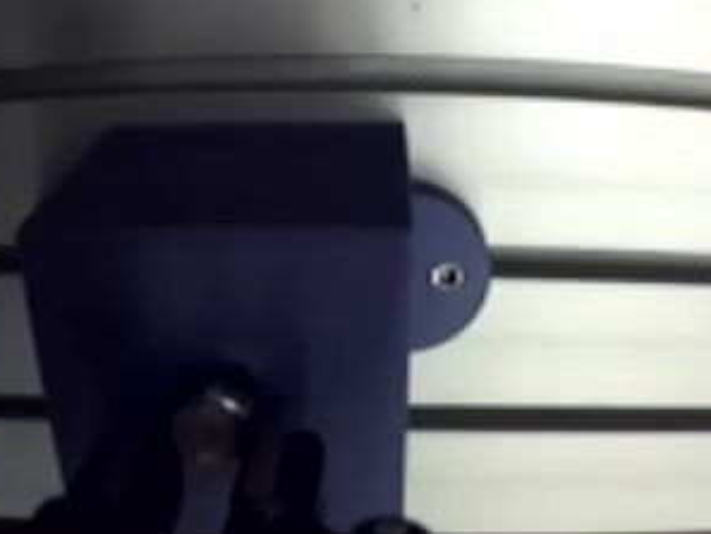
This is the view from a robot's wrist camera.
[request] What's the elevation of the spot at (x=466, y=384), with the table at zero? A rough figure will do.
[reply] 0 cm
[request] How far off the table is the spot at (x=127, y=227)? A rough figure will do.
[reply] 7 cm
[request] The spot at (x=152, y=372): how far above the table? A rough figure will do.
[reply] 7 cm
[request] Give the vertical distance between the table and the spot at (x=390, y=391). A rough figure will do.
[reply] 7 cm
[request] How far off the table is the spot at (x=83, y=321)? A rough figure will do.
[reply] 7 cm
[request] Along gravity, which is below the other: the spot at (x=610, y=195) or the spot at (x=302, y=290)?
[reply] The spot at (x=610, y=195)
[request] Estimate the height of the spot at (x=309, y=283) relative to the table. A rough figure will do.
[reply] 7 cm
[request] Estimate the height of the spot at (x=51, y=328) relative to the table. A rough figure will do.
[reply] 7 cm
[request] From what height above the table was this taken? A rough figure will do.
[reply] 22 cm
